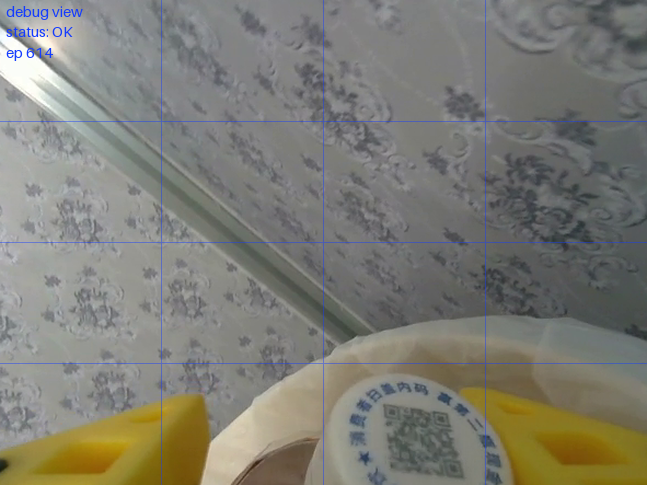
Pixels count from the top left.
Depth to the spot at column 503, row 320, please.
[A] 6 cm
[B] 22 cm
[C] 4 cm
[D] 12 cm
[D]
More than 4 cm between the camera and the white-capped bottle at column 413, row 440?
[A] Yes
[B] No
[A]
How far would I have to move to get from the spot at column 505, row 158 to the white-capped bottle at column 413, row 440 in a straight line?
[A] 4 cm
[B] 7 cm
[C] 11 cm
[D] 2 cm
[C]
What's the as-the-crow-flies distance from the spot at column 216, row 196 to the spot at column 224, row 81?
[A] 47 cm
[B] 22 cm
[B]
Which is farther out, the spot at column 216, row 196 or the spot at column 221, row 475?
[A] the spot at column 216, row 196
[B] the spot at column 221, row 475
[A]
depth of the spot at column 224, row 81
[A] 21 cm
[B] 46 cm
[A]
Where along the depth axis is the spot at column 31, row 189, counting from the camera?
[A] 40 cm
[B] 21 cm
[A]
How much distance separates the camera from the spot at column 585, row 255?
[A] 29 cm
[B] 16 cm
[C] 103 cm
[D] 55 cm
[B]
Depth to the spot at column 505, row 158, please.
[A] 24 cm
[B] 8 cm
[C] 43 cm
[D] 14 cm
[D]
